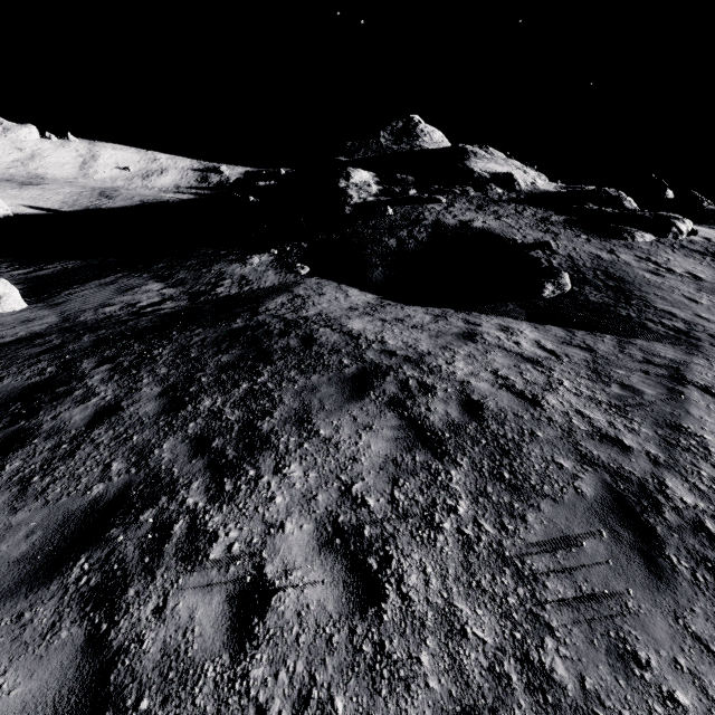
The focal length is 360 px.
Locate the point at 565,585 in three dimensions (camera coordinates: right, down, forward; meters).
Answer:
(2.00, 2.19, 3.43)

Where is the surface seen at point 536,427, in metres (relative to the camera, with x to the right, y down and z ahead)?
(2.73, 1.06, 5.43)

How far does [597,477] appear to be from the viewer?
4582 millimetres

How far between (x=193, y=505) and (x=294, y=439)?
146 centimetres

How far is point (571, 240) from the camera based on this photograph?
19.4 meters

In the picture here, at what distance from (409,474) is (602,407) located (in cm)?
396

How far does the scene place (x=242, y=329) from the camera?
9211 millimetres

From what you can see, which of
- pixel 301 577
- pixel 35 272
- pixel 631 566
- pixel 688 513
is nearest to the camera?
pixel 301 577

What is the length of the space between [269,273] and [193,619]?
15.5 metres

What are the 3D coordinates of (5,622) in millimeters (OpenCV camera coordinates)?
(-2844, 2141, 2885)

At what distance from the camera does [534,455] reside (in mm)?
4922

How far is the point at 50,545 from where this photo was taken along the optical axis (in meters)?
3.50

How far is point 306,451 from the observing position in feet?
15.6

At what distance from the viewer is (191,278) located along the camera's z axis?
1584cm

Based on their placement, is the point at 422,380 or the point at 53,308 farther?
the point at 53,308

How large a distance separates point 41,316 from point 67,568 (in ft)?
37.5

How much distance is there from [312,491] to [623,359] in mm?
7957

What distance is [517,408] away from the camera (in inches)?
230

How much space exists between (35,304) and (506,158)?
2569 inches

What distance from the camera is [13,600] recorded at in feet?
9.95

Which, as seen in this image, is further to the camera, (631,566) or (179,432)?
(179,432)

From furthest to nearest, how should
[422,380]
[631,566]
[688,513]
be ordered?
[422,380] → [688,513] → [631,566]

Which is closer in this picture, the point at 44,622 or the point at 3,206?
the point at 44,622
